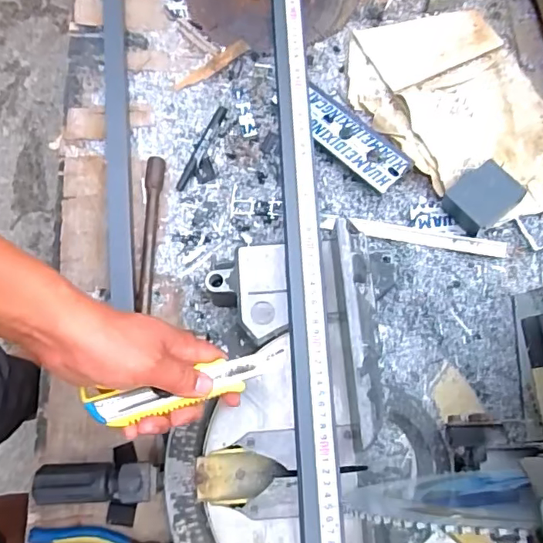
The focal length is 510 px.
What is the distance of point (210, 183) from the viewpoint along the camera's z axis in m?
0.682

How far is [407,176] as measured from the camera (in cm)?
68.4

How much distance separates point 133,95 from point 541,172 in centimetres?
55.8

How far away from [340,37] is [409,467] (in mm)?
605

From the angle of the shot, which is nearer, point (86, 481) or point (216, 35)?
point (86, 481)

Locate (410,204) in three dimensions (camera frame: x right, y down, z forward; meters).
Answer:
(0.181, -0.087, 0.667)

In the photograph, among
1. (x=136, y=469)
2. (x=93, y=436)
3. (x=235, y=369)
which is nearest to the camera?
(x=235, y=369)

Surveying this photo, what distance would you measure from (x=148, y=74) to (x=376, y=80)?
32.7 cm

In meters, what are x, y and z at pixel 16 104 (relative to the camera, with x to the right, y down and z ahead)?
(-0.754, -0.494, 1.520)

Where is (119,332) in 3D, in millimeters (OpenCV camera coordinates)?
(-115, 46, 389)

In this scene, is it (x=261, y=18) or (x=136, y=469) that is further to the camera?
(x=261, y=18)

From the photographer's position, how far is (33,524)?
55.4cm

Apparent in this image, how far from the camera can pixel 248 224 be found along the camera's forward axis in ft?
2.165

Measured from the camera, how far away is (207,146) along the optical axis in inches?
27.38

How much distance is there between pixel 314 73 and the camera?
752 mm

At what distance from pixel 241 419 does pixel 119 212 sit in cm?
31.8

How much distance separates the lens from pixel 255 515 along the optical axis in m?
0.488

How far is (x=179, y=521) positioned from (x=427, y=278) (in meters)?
0.386

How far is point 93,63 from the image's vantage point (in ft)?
2.413

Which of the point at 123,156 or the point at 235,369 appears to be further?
the point at 123,156

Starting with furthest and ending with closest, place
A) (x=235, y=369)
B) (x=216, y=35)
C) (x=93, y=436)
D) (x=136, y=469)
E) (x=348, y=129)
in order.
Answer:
1. (x=216, y=35)
2. (x=348, y=129)
3. (x=93, y=436)
4. (x=136, y=469)
5. (x=235, y=369)

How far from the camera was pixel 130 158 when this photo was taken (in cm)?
69.9

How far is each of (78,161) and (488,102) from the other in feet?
1.837
